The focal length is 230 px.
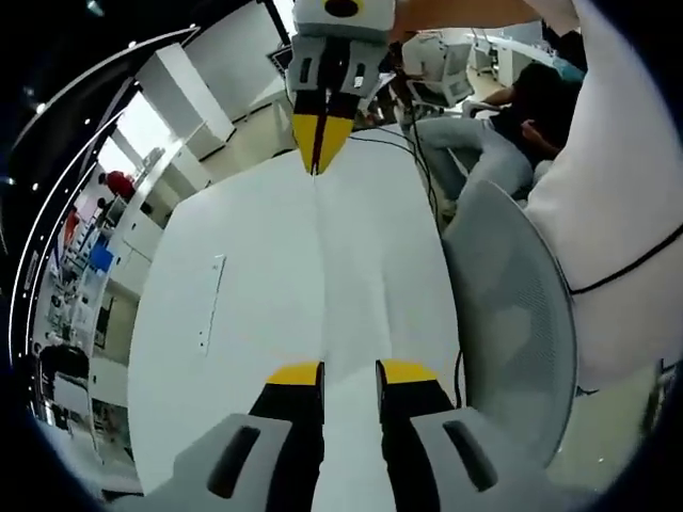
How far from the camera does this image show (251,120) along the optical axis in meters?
3.547

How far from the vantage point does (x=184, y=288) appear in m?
0.605

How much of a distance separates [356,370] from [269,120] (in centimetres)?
395.4

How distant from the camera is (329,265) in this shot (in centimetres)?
48.1

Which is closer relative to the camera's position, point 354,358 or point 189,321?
point 354,358

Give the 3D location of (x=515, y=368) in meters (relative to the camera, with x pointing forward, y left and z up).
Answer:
(0.229, -0.242, -0.162)

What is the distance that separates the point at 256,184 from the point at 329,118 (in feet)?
2.289

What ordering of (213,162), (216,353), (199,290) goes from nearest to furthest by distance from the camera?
(216,353), (199,290), (213,162)

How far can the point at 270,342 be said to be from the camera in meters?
0.428

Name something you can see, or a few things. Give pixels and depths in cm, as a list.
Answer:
- white table (267, 320): 45.7 cm

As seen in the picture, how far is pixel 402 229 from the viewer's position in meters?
0.469

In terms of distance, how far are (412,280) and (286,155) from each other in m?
0.680

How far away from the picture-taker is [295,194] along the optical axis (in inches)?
25.23

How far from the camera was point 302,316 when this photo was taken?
1.442 ft

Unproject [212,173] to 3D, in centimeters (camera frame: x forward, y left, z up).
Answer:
(278.0, 201.4, 123.4)

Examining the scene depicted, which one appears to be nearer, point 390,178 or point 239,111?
point 390,178

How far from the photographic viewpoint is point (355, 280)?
446 millimetres

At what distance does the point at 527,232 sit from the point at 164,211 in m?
3.561
